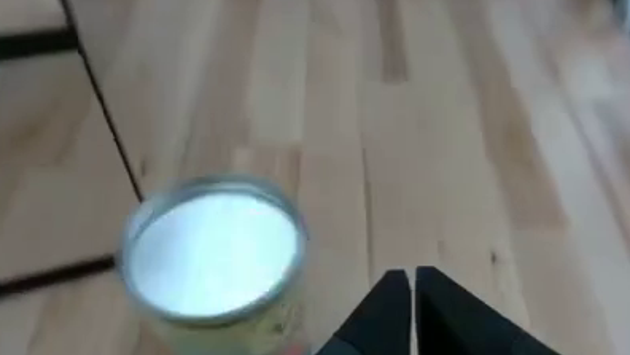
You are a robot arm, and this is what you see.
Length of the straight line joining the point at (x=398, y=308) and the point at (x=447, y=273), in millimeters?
228
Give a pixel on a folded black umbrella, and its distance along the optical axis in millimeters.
not in view
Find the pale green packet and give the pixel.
not in view
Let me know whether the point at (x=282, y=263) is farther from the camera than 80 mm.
yes
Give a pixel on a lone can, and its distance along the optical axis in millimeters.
(x=212, y=250), 198 mm
